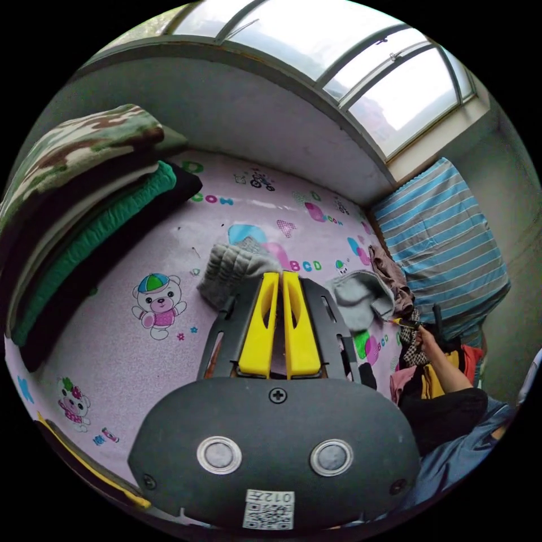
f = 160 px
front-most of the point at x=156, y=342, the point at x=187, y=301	The point at x=156, y=342.
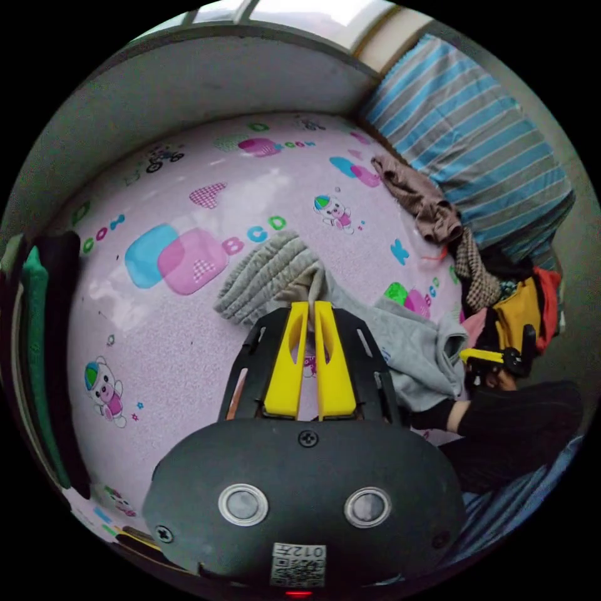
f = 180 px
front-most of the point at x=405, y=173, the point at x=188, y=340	The point at x=188, y=340.
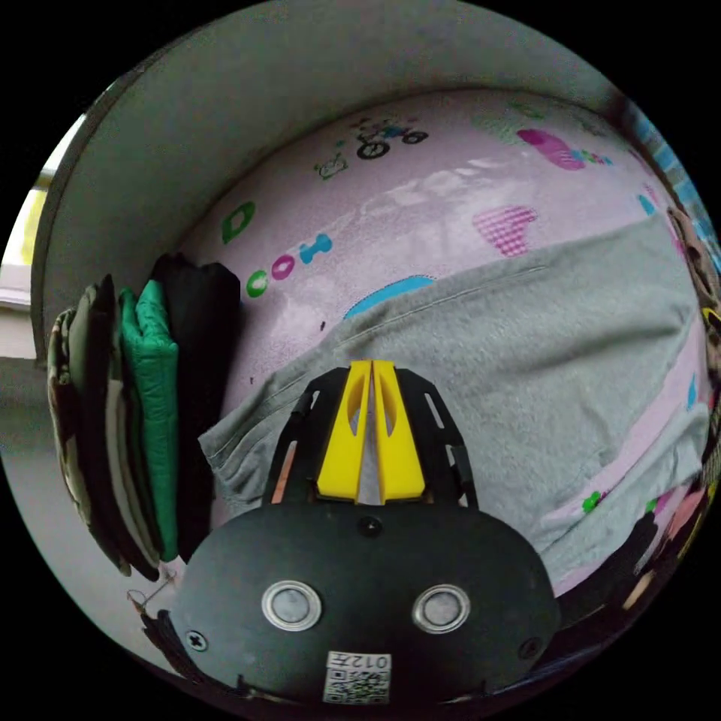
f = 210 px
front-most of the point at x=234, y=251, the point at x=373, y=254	The point at x=373, y=254.
